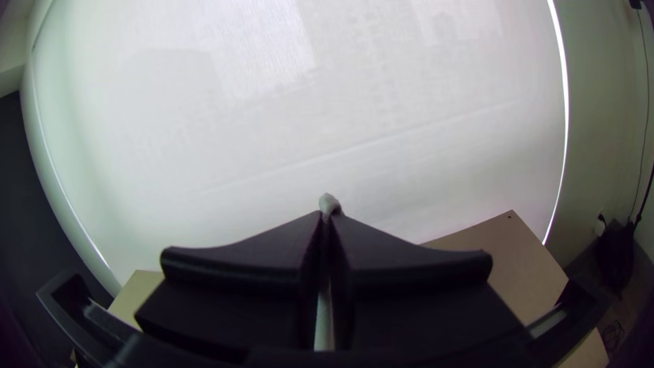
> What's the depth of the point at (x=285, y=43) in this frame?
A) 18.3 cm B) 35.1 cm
B)
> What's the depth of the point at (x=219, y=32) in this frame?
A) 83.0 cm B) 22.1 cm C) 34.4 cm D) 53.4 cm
C)
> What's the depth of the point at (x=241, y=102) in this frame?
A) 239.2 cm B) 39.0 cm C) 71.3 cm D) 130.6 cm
B)
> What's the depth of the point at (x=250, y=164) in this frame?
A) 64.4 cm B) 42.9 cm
B)
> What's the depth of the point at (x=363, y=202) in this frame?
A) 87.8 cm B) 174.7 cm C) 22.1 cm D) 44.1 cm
D)
